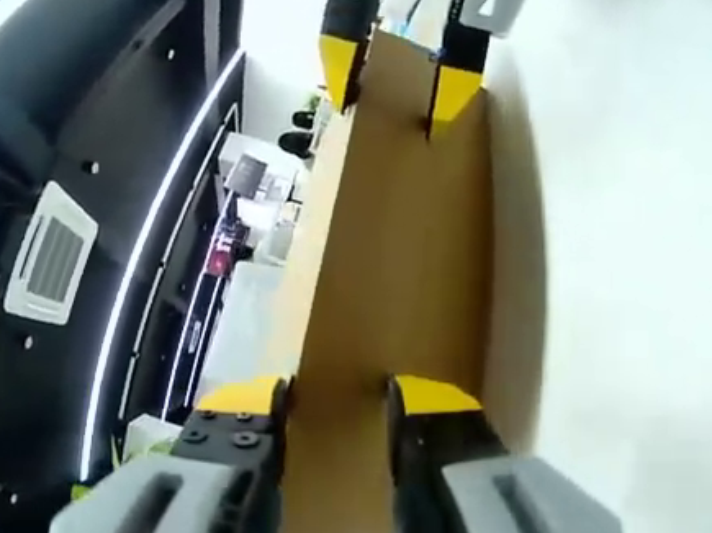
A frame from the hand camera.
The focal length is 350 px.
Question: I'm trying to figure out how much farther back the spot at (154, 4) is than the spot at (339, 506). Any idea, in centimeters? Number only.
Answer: 188

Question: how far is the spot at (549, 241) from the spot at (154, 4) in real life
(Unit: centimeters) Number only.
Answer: 350

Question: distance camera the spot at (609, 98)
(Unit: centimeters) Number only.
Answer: 11

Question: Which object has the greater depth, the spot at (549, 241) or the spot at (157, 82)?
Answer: spot at (157, 82)

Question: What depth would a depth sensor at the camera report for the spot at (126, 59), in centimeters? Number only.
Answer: 202

